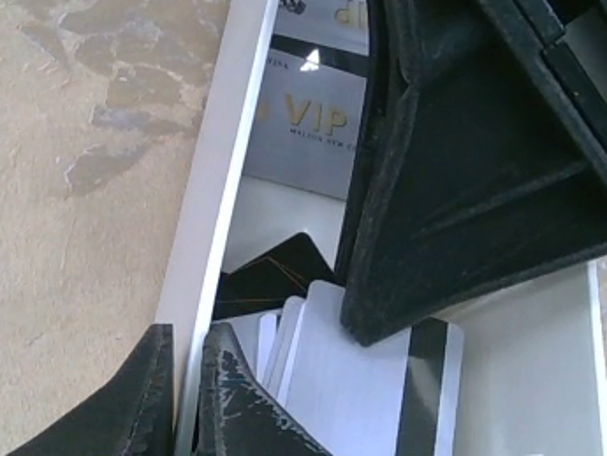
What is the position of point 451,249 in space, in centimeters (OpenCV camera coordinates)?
(3.6, 0.5, 17.5)

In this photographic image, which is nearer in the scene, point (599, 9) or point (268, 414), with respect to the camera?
point (268, 414)

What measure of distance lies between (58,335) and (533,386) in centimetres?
13.7

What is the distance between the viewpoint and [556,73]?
14.4 cm

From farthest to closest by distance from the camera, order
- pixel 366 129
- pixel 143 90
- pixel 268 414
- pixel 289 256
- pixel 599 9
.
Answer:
pixel 143 90 > pixel 289 256 > pixel 366 129 > pixel 599 9 > pixel 268 414

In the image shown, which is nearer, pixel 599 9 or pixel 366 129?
pixel 599 9

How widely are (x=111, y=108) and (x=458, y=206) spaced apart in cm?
13.5

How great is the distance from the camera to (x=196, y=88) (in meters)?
0.262

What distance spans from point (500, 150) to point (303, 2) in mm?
154

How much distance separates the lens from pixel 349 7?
0.292 meters

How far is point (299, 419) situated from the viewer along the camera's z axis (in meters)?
0.189

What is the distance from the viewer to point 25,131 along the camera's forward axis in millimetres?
223

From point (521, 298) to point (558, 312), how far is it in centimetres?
1.5

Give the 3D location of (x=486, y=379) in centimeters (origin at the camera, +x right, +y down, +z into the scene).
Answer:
(5.4, 4.5, 21.0)

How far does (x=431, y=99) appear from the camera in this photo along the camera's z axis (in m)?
0.155

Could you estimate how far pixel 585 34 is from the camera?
142mm

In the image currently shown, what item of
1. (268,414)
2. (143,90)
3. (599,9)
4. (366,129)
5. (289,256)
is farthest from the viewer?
(143,90)

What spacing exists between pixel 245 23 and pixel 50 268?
9.6 cm

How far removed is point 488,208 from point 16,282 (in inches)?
5.40

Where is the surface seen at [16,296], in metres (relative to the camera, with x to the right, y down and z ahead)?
(-0.087, 0.021, 0.200)

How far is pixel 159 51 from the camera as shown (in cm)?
26.1

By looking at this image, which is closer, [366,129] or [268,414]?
[268,414]

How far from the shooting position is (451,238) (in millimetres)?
174
